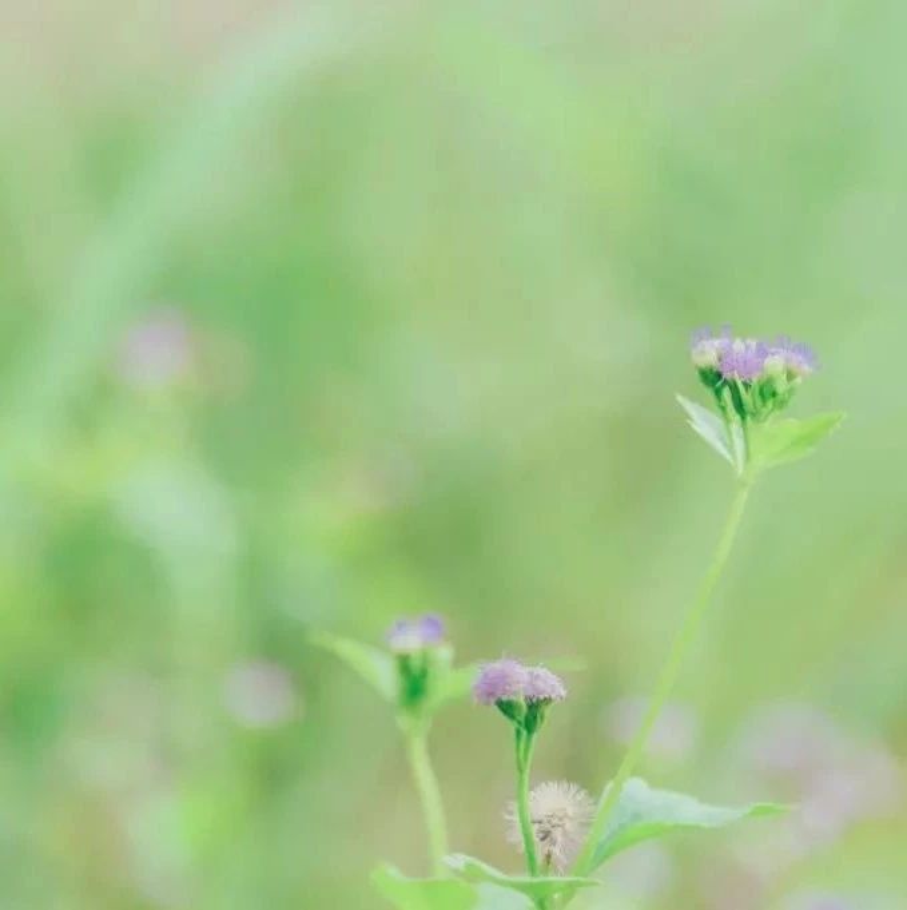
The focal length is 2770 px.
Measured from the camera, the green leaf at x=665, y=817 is 42.0 cm away.
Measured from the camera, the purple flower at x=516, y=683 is 42.5 cm away.
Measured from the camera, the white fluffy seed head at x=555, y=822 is 42.5 cm away.
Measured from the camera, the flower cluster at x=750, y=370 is 43.3 cm away.
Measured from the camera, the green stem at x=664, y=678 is 41.2 cm away.
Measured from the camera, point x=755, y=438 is 43.0 cm away.
